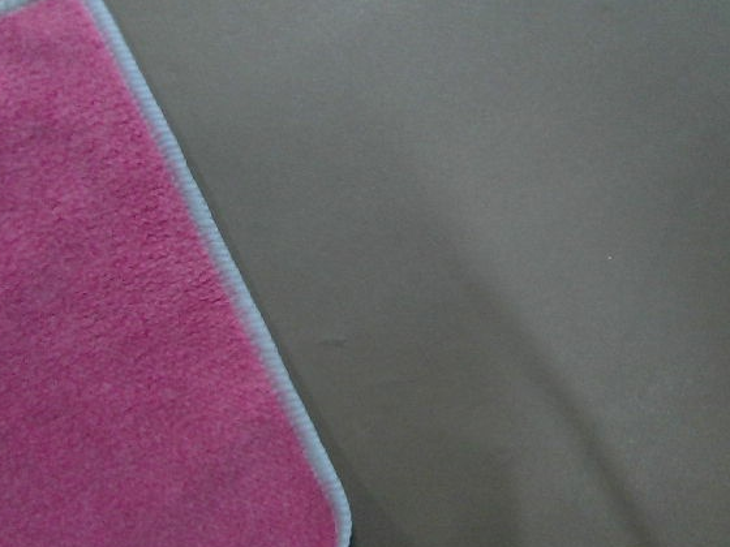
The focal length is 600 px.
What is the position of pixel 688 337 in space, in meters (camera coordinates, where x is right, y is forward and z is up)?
(0.101, 0.190, -0.020)

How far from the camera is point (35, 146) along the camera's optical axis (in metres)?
0.198

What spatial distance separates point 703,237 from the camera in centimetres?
19.2

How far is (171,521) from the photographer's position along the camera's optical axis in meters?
0.188

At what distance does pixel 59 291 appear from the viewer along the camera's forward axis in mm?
193

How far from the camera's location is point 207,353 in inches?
7.54

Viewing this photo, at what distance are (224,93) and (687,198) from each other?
0.503 feet

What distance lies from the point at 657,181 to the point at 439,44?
0.083 m

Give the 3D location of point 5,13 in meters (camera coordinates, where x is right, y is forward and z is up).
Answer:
(-0.121, 0.201, 0.088)

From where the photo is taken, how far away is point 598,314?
19.1 centimetres

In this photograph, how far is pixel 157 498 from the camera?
18.9cm

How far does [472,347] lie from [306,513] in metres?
0.073

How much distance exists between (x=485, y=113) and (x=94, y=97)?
0.129 meters

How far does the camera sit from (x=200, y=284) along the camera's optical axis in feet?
0.634

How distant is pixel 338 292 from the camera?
19.4 centimetres

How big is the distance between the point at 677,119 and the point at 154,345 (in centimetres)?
18.3

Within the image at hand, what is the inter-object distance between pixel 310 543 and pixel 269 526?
0.014m

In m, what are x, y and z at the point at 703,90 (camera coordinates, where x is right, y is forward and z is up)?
(0.109, 0.195, 0.059)
